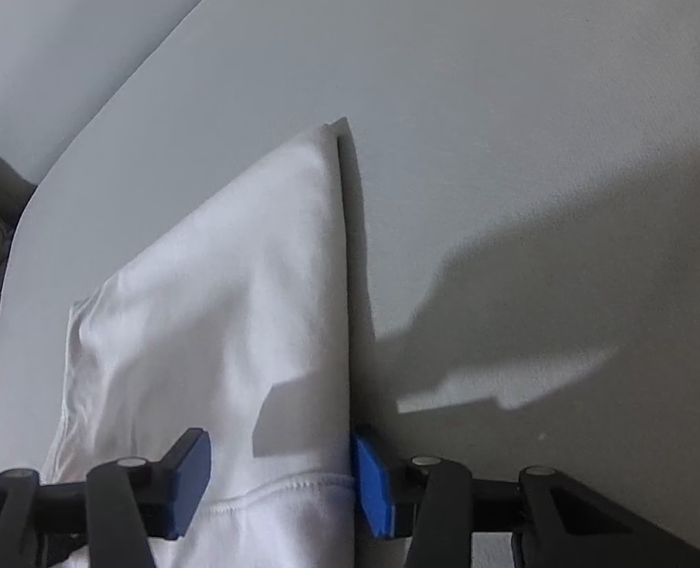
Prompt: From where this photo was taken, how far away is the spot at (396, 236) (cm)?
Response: 18 centimetres

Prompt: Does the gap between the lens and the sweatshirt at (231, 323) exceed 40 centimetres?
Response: no

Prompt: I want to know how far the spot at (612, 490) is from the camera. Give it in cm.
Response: 11 centimetres

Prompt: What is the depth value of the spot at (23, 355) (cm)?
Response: 44 centimetres

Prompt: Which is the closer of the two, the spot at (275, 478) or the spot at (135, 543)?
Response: the spot at (135, 543)

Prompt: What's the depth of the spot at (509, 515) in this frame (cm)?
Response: 9 centimetres

